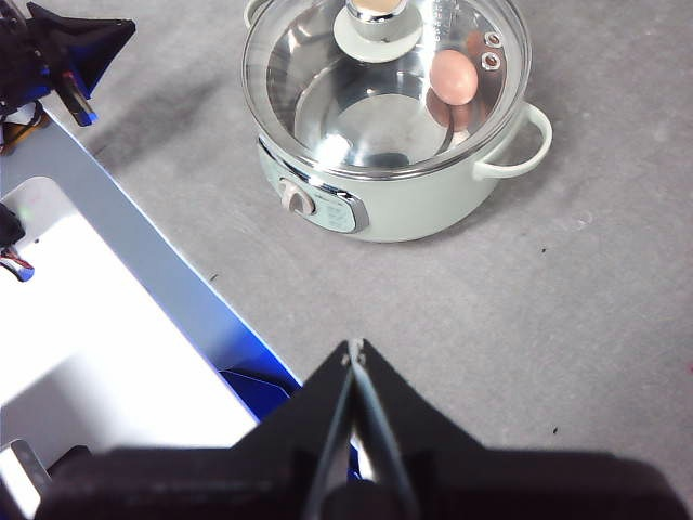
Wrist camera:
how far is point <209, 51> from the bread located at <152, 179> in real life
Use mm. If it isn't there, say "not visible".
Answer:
not visible
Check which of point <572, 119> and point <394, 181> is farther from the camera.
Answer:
Point <572, 119>
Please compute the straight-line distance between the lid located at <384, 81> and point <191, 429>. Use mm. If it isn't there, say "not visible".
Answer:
396 mm
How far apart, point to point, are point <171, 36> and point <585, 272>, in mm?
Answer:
569 mm
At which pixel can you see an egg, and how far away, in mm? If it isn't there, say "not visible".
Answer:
<455, 76>, 454 mm
